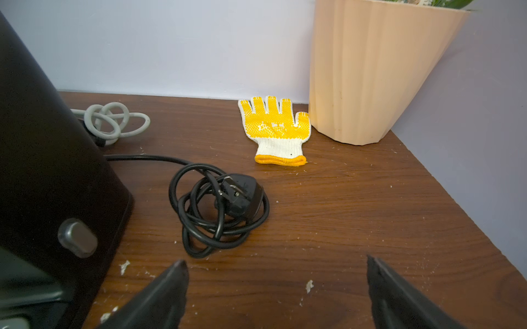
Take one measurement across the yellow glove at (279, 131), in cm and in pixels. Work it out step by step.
True size ~ 11.9 cm
Endpoints: (244, 131), (311, 131)
Apparent size = 311 - 244 = 67 px
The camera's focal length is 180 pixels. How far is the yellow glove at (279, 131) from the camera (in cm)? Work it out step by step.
Distance from the camera = focal length * true size / apparent size = 180 * 11.9 / 67 = 32.0 cm
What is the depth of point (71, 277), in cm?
12.8
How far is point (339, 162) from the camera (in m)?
0.296
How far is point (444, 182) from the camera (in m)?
0.301
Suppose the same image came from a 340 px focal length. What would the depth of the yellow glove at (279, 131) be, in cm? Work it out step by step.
Distance from the camera = focal length * true size / apparent size = 340 * 11.9 / 67 = 60.4 cm
